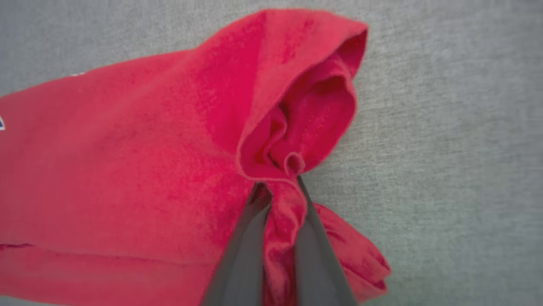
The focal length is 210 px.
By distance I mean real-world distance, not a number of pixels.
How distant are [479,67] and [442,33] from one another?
1.9cm

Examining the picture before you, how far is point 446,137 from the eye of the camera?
0.263ft

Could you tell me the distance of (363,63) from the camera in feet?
0.280

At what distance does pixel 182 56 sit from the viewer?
0.326ft

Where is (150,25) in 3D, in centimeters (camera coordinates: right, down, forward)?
(-6.4, -6.7, 10.8)

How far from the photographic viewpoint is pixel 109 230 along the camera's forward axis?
113 millimetres

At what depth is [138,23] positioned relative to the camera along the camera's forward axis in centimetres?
10.9

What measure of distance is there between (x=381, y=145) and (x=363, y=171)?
1.3 centimetres

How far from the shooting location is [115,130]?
10.8 cm

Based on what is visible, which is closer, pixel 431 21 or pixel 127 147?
pixel 431 21

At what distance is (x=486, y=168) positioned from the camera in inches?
3.06

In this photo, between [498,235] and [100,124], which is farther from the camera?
[100,124]

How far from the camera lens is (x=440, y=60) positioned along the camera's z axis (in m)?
0.079

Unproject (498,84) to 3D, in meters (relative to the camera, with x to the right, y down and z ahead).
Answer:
(0.087, -0.026, 0.075)

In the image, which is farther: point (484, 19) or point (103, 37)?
point (103, 37)

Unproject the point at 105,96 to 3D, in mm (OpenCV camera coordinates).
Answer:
(-91, -30, 112)

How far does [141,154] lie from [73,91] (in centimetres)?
5.8

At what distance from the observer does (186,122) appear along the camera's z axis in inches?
3.91

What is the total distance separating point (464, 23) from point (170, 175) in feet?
0.475

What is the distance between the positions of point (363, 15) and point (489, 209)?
93mm

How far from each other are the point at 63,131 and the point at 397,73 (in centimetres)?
17.9
